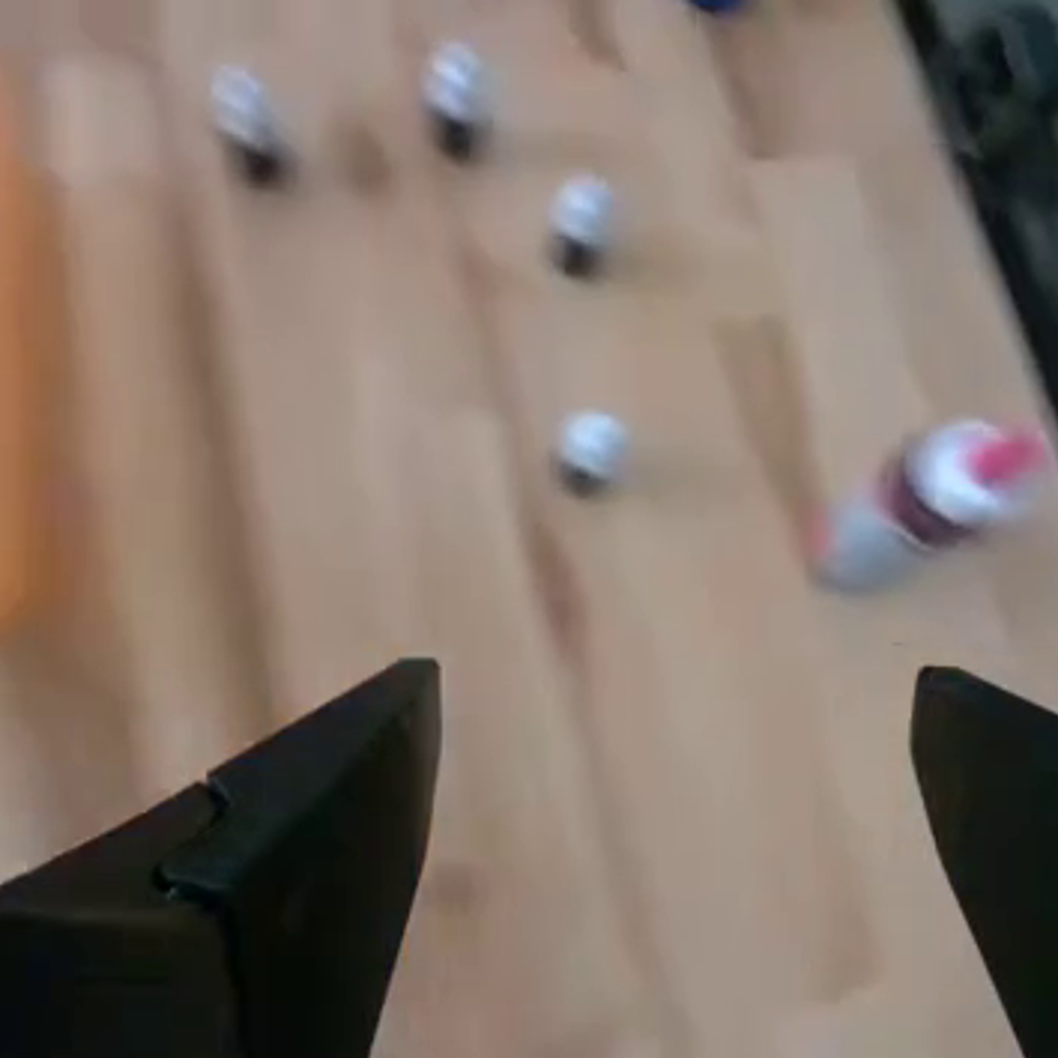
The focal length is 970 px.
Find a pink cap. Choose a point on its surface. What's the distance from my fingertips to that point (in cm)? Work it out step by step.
Where the fingertips would meet: at (698, 715), depth: about 11.0 cm
Pink cap: at (1008, 458), depth: about 26.5 cm
Forward = object depth - fingertip depth = 26.5 - 11.0 = 15.5 cm
Right of the fingertips: about 10.0 cm
Down from the fingertips: about -4.3 cm
Distance = sqrt(forward^2 + right^2 + down^2) = sqrt(15.5^2 + 10.0^2 + (-4.3)^2) = 18.9 cm
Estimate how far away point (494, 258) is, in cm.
37.7
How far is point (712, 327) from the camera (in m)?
0.389
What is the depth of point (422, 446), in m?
0.355
